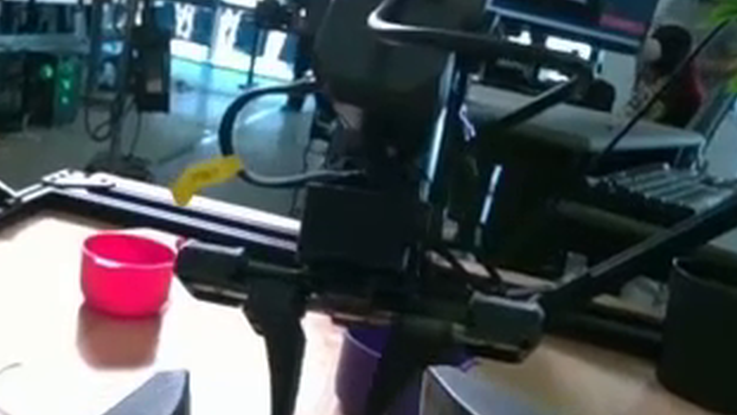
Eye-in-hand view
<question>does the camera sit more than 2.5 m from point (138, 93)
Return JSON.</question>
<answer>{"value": true}</answer>
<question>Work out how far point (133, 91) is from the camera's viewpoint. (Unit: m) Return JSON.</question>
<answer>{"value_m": 3.74}</answer>
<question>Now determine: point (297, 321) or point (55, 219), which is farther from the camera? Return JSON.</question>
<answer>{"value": "point (55, 219)"}</answer>
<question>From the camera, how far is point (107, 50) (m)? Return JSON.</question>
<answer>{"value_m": 4.13}</answer>
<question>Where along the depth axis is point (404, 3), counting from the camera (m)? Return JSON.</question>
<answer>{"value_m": 0.35}</answer>
